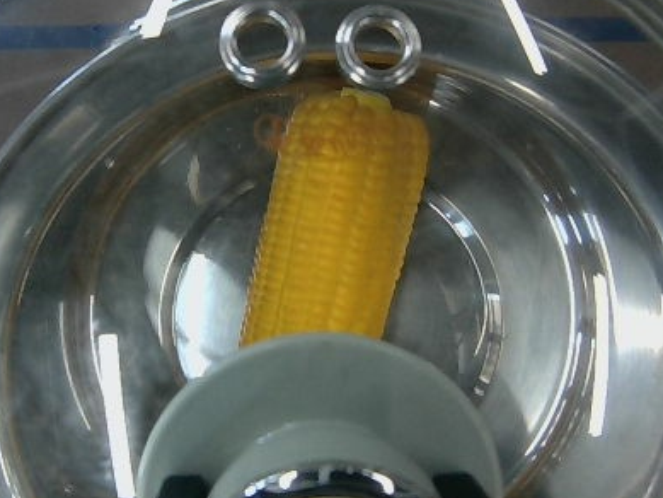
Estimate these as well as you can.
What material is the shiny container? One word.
Metal
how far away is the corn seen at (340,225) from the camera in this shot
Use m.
Approximately 0.25 m.
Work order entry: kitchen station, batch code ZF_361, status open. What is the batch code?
ZF_361
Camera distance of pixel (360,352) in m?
Approximately 0.14 m.
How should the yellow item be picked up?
Grip gently around its sides
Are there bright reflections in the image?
Yes, strong glare on metal
